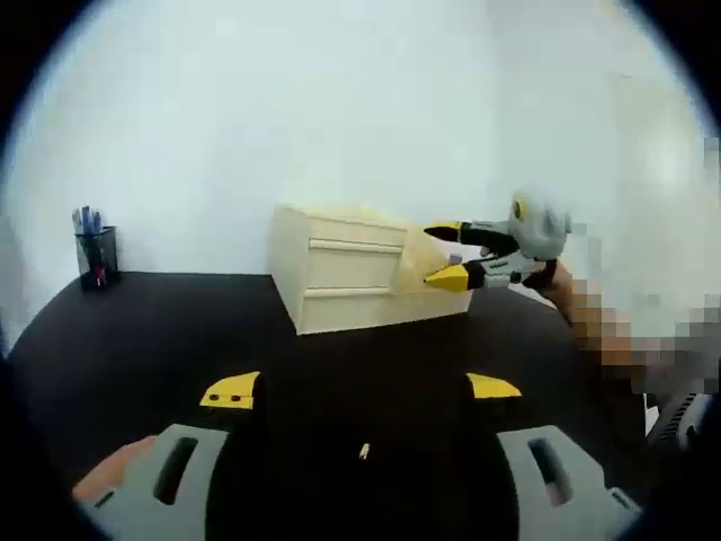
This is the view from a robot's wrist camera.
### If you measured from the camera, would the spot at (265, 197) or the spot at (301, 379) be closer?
The spot at (301, 379).

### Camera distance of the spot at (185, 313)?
24.9 centimetres.

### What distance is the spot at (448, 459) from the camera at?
13.2 centimetres.

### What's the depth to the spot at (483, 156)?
69.5 centimetres.

